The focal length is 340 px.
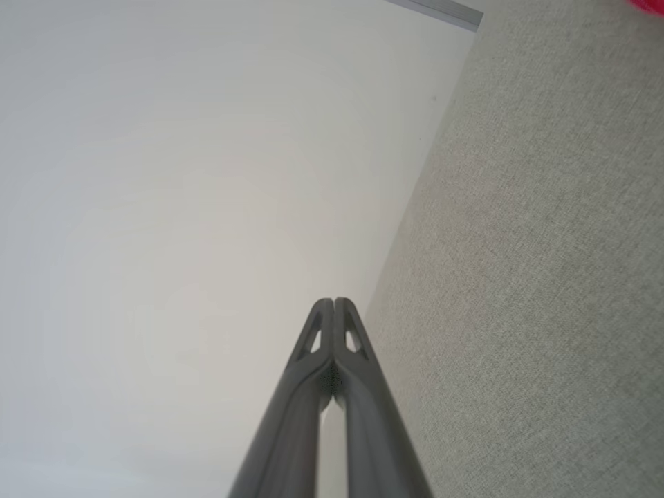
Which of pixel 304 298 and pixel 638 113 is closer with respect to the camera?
pixel 638 113

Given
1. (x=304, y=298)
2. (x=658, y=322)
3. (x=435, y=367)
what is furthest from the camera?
(x=304, y=298)

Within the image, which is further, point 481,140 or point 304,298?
point 304,298

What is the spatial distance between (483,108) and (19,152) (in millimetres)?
704

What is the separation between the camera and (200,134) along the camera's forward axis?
57.0cm

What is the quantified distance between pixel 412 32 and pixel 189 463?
1.095 metres

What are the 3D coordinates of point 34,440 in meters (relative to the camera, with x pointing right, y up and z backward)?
(-0.798, -0.515, -0.885)

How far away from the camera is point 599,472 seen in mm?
137

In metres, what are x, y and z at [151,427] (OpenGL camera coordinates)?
(-0.470, -0.466, -0.884)

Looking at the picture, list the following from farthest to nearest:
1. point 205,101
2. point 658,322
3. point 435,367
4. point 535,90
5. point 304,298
1. point 304,298
2. point 205,101
3. point 435,367
4. point 535,90
5. point 658,322

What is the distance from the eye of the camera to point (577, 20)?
19.0 centimetres

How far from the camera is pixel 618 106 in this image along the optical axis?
157 millimetres

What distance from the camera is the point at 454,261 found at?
26.5 cm

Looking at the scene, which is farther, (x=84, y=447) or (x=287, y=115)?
(x=84, y=447)

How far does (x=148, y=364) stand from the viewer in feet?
2.616

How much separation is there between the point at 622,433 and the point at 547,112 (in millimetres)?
169

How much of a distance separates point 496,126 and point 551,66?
51mm

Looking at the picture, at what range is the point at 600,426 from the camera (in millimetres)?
140

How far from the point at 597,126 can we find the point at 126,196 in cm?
66.3

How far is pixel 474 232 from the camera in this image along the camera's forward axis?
0.810 feet

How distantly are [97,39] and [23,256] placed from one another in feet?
1.460

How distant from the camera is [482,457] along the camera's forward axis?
0.199 metres

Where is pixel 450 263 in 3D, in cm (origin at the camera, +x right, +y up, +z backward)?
(9.3, -1.2, -26.8)
